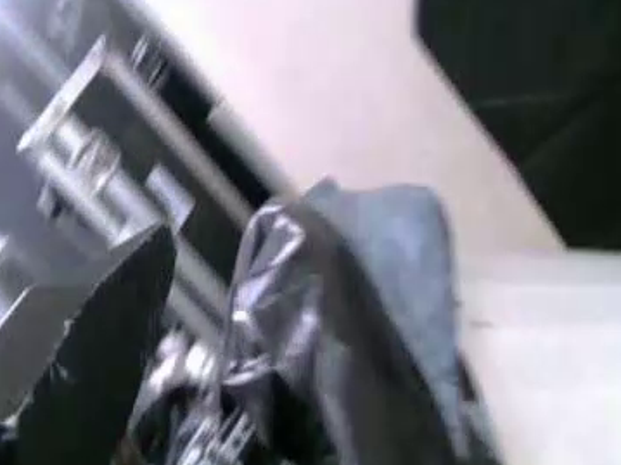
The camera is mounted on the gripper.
The camera's distance to pixel 284,45 is greater than its distance to pixel 518,42 by 0.250 metres.
As the crow flies, pixel 73,44 to pixel 284,45 is 1.295 metres.
In camera coordinates, pixel 73,44 has a depth of 1.743 metres.
